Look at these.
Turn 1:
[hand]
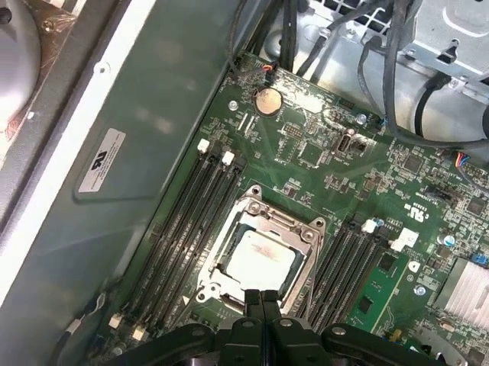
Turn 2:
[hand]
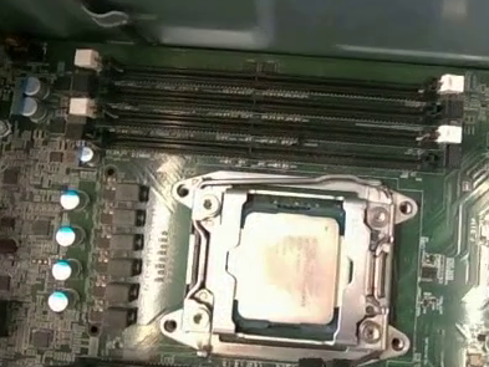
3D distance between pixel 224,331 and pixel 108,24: 5.2 inches
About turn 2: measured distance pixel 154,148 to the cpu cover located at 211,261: 2.1 inches
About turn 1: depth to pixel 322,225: 9.3 inches
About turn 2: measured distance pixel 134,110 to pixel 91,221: 2.0 inches
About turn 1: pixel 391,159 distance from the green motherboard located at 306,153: 2.6 inches
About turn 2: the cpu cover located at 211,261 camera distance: 8.0 inches
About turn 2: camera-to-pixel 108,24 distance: 8.1 inches
